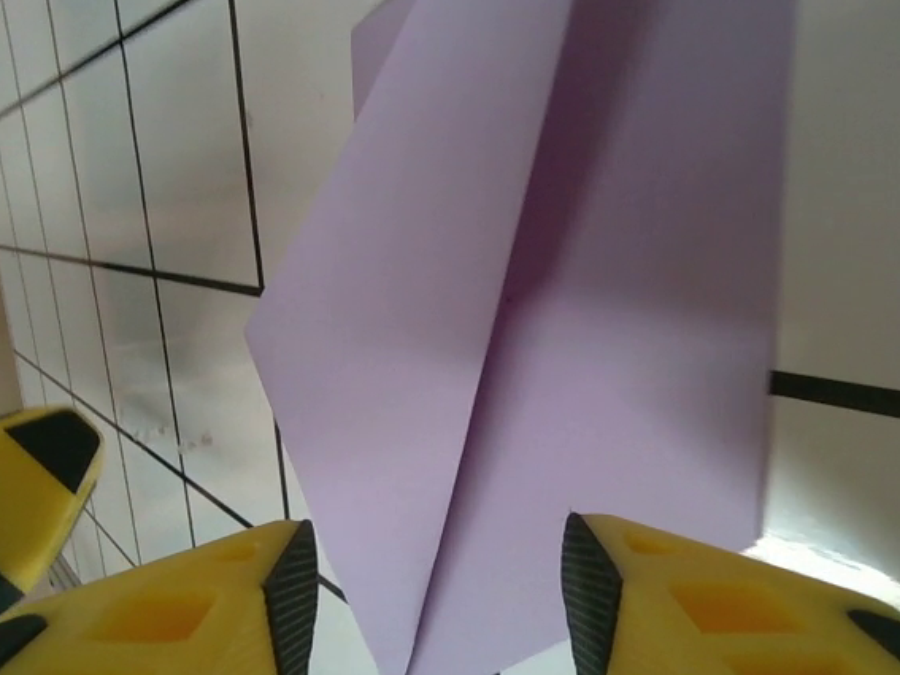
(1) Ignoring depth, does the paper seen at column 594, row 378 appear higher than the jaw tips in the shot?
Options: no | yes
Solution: yes
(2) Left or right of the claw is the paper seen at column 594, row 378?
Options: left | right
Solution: right
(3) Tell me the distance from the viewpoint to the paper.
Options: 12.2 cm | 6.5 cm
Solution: 12.2 cm
